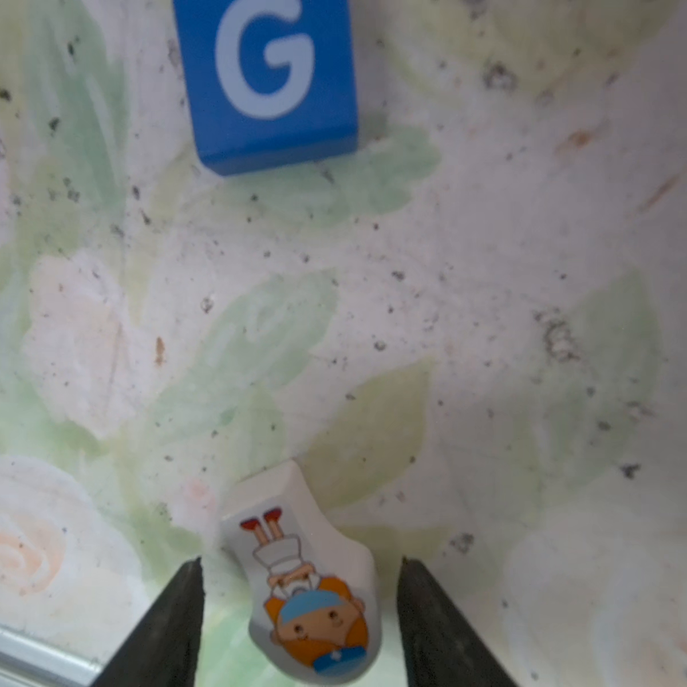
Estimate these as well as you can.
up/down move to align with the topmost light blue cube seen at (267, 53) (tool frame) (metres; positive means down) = -0.102
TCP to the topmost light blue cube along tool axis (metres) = 0.019
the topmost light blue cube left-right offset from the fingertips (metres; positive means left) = 0.005
